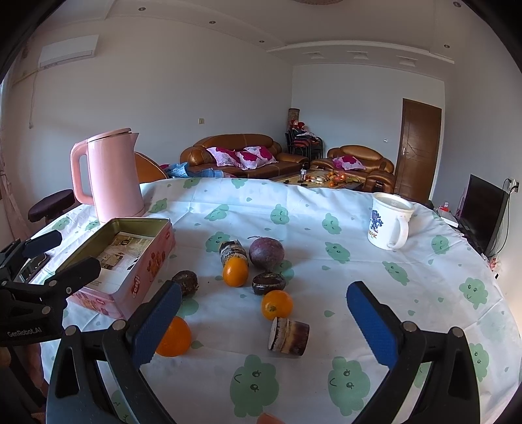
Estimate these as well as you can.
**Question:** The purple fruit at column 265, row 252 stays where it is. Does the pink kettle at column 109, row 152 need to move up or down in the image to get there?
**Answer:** Down.

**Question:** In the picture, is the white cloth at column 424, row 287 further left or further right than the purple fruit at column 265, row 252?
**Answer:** Right.

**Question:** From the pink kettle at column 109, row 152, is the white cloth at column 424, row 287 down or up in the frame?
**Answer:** Down.

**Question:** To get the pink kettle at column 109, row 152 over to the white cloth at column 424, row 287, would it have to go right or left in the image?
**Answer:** Right.

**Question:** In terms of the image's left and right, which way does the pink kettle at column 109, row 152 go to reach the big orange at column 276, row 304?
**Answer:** Right.

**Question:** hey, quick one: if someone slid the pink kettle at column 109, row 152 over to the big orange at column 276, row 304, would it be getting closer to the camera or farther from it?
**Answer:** Closer.

